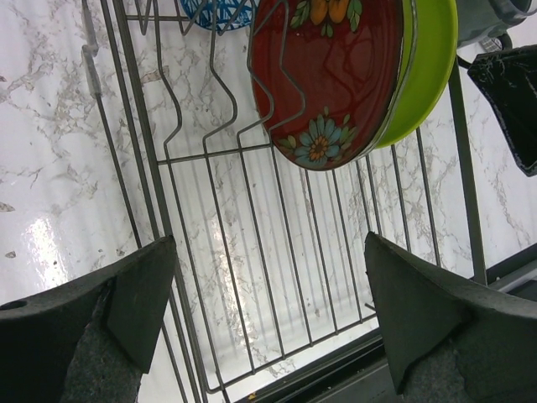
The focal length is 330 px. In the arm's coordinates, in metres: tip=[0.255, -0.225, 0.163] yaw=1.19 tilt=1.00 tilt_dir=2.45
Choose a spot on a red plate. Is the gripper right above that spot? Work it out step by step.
Red plate: at (341, 50)
Going straight down, the gripper lands at: (197, 232)
Offset right in the image ≈ 0.070 m
Offset up in the image ≈ 0.124 m
Image right, in the arm's axes = (cos(yaw), sin(yaw)) = (cos(1.19), sin(1.19)) = (0.372, 0.928)
Image up, in the arm's axes = (-sin(yaw), cos(yaw)) = (-0.928, 0.372)
Move = offset right * image right + offset up * image up = 0.070 * (0.372, 0.928) + 0.124 * (-0.928, 0.372) = (-0.089, 0.111) m
New position = tip + move = (0.255, -0.225) + (-0.089, 0.111) = (0.166, -0.114) m
Length of the move = sqrt((-0.089)^2 + 0.111^2) = 0.142 m
Lined up (within 0.02 m)? 0.142 >= 0.02, so no
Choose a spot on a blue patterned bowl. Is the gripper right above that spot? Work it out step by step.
Blue patterned bowl: at (228, 12)
Going straight down, the gripper lands at: (197, 232)
Offset right in the image ≈ 0.015 m
Offset up in the image ≈ 0.181 m
Image right, in the arm's axes = (cos(yaw), sin(yaw)) = (cos(1.19), sin(1.19)) = (0.372, 0.928)
Image up, in the arm's axes = (-sin(yaw), cos(yaw)) = (-0.928, 0.372)
Move = offset right * image right + offset up * image up = 0.015 * (0.372, 0.928) + 0.181 * (-0.928, 0.372) = (-0.162, 0.081) m
New position = tip + move = (0.255, -0.225) + (-0.162, 0.081) = (0.093, -0.144) m
Length of the move = sqrt((-0.162)^2 + 0.081^2) = 0.181 m
Lined up (within 0.02 m)? 0.181 >= 0.02, so no
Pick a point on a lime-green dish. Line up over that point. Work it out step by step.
Lime-green dish: at (435, 54)
Going straight down, the gripper lands at: (197, 232)
Offset right in the image ≈ 0.128 m
Offset up in the image ≈ 0.121 m
Image right, in the arm's axes = (cos(yaw), sin(yaw)) = (cos(1.19), sin(1.19)) = (0.372, 0.928)
Image up, in the arm's axes = (-sin(yaw), cos(yaw)) = (-0.928, 0.372)
Move = offset right * image right + offset up * image up = 0.128 * (0.372, 0.928) + 0.121 * (-0.928, 0.372) = (-0.065, 0.164) m
New position = tip + move = (0.255, -0.225) + (-0.065, 0.164) = (0.190, -0.061) m
Length of the move = sqrt((-0.065)^2 + 0.164^2) = 0.176 m
Lined up before moving (within 0.02 m)? 0.176 >= 0.02, so no
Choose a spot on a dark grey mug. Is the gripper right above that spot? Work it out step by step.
Dark grey mug: at (483, 18)
Going straight down, the gripper lands at: (197, 232)
Offset right in the image ≈ 0.270 m
Offset up in the image ≈ 0.215 m
Image right, in the arm's axes = (cos(yaw), sin(yaw)) = (cos(1.19), sin(1.19)) = (0.372, 0.928)
Image up, in the arm's axes = (-sin(yaw), cos(yaw)) = (-0.928, 0.372)
Move = offset right * image right + offset up * image up = 0.270 * (0.372, 0.928) + 0.215 * (-0.928, 0.372) = (-0.099, 0.331) m
New position = tip + move = (0.255, -0.225) + (-0.099, 0.331) = (0.156, 0.106) m
Length of the move = sqrt((-0.099)^2 + 0.331^2) = 0.345 m
Lined up (within 0.02 m)? 0.345 >= 0.02, so no
